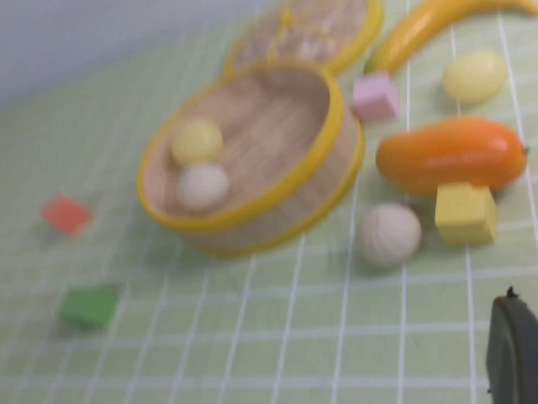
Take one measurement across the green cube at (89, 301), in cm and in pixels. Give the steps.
Real span: about 4.3 cm
Edges: (82, 326), (94, 287)
Span in pixels = sqrt((94 - 82)^2 + (326 - 287)^2) = 41 px
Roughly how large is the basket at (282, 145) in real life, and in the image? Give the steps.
Real span: about 21.6 cm
Edges: (155, 219), (346, 105)
Span in pixels = sqrt((346 - 155)^2 + (219 - 105)^2) = 222 px
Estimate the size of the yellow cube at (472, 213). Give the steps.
Real span: about 4.7 cm
Edges: (435, 213), (496, 213)
Span in pixels = 496 - 435 = 61 px
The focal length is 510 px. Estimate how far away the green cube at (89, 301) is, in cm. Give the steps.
Depth = focal length * real span / span in pixels = 510 * 4.3 / 41 = 53.5 cm
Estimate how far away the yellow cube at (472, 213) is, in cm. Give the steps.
Depth = focal length * real span / span in pixels = 510 * 4.7 / 61 = 39.3 cm
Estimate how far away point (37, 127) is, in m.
1.028
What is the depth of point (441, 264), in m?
0.406
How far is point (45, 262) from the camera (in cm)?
71.4
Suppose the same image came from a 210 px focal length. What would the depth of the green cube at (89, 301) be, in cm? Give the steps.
Depth = focal length * real span / span in pixels = 210 * 4.3 / 41 = 22.0 cm
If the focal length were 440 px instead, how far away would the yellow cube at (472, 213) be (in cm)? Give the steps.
Depth = focal length * real span / span in pixels = 440 * 4.7 / 61 = 33.9 cm
